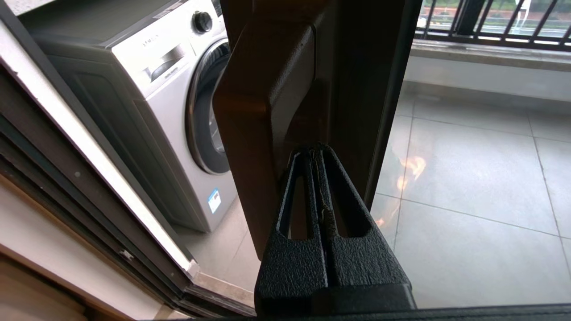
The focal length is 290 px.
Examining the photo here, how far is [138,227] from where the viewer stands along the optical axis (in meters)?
0.73

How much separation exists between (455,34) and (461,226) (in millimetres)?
1146

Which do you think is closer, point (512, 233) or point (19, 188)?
point (19, 188)

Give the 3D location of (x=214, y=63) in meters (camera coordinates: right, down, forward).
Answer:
(-0.222, -0.305, 0.876)

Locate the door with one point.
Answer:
(357, 89)

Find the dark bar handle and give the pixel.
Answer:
[263,111]

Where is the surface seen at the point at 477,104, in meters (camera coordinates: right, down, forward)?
(1.092, -0.334, 1.625)

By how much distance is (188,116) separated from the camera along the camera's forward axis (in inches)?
32.65

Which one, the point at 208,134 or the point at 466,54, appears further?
the point at 466,54

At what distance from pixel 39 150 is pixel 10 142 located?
4.0cm

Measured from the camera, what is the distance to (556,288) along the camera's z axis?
102.5 centimetres

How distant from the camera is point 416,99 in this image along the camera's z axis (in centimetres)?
170.6

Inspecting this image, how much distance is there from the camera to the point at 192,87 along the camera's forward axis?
813mm

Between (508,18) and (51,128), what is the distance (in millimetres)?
2020

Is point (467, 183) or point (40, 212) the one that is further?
point (467, 183)

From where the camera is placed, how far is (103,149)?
1.879ft

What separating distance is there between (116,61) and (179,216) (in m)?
0.67

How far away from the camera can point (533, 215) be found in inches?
47.44

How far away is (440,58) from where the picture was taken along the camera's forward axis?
5.383 feet
